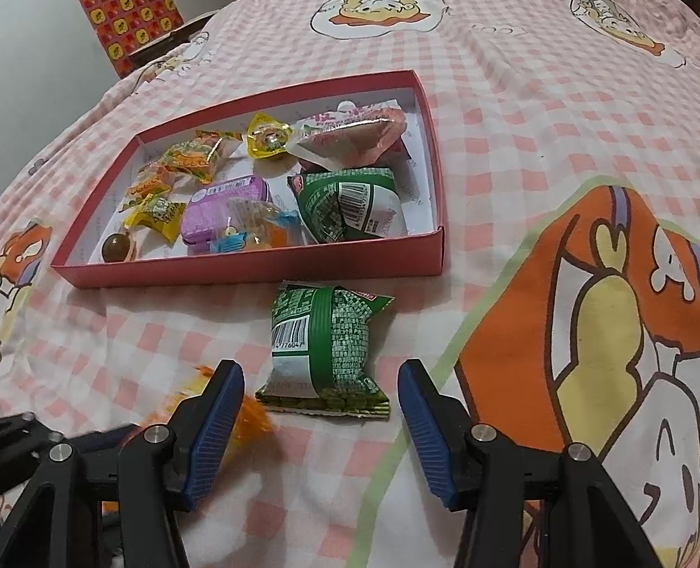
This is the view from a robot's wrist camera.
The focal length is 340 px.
the point at <469, 240> depth (millimetres) = 168
depth reading for the pink checked bedspread at <517, 88> (millimetres) = 230
the point at <87, 381> or the green foil packet at <322, 350> in front = green foil packet at <322, 350>
